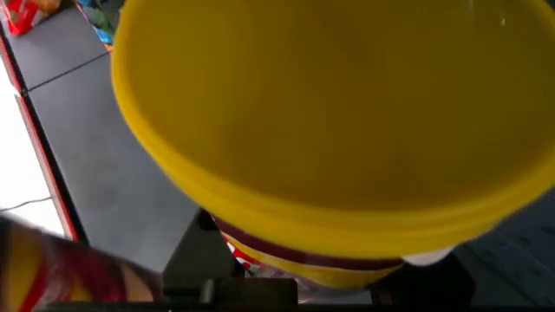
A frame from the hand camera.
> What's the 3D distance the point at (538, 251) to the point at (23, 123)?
0.588m
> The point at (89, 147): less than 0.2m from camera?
No
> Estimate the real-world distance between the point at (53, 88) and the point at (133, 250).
0.315m
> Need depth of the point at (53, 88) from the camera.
0.429m
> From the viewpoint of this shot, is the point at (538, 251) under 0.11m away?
No
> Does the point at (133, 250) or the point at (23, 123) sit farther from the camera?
The point at (23, 123)
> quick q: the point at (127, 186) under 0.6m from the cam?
Yes
